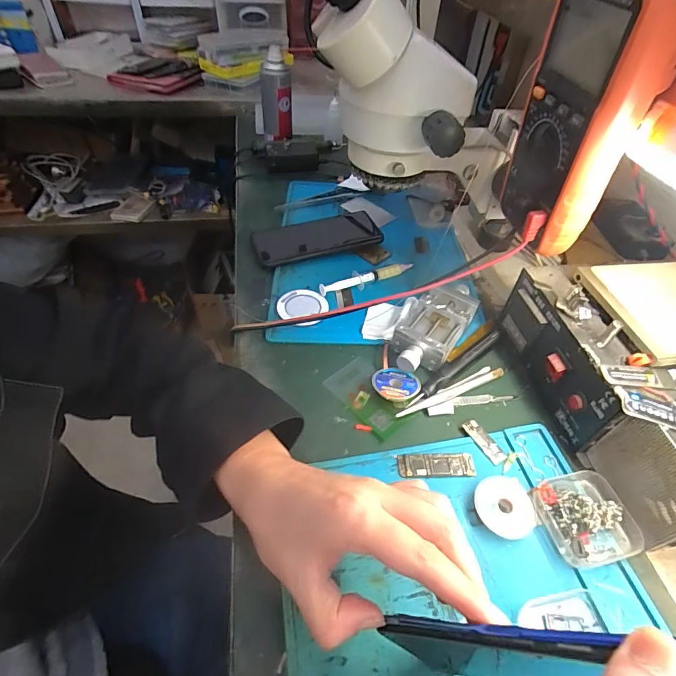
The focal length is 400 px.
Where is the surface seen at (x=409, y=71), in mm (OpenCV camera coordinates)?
(60, -220, 321)

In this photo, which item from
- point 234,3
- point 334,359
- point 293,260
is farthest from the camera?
point 234,3

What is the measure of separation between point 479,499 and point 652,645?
0.173 metres

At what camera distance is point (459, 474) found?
335 millimetres

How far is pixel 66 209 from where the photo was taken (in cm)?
97.4

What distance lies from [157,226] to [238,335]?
2.427ft

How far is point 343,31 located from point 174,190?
86.4 cm

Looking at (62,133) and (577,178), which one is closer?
(577,178)

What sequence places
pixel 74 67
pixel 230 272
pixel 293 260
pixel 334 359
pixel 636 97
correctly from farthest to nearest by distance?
pixel 230 272 > pixel 74 67 > pixel 293 260 > pixel 334 359 > pixel 636 97

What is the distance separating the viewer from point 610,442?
0.316 meters

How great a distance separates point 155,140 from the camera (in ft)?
4.094

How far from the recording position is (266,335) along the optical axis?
430 millimetres

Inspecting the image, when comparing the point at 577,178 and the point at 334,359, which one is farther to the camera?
the point at 334,359

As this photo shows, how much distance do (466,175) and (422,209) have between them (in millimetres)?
184

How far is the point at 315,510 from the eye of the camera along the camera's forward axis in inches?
8.73

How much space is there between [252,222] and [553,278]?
0.400m

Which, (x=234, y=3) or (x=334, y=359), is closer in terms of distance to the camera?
(x=334, y=359)

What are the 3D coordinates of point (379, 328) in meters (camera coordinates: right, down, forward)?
(0.047, -0.011, 0.443)

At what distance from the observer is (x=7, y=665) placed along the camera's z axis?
27.9cm

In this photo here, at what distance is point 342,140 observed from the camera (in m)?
0.759

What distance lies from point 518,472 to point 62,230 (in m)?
1.103

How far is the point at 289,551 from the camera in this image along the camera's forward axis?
22.5 cm

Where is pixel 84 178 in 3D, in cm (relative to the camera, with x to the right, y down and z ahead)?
(-68.6, -43.6, 110.1)
